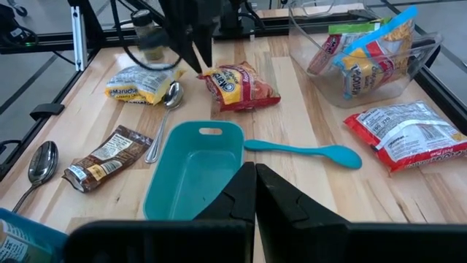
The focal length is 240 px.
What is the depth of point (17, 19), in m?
0.647
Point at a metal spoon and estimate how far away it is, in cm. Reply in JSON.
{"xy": [174, 94], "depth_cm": 45.4}
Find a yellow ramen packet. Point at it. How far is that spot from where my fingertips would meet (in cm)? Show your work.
Where the fingertips would meet: at (256, 173), depth ≈ 10.9 cm
Yellow ramen packet: at (139, 85), depth ≈ 44.4 cm
Ahead = object depth − fingertip depth = 44.4 − 10.9 = 33.5 cm
Right of the fingertips ≈ -18.7 cm
Down from the fingertips ≈ -10.8 cm
Total distance = √(ahead² + right² + down²) = √(33.5² + (-18.7)² + (-10.8)²) = 39.9 cm
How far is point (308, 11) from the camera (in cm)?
62.6
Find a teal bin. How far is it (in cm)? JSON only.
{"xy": [201, 158], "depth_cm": 36.4}
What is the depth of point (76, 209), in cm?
32.5
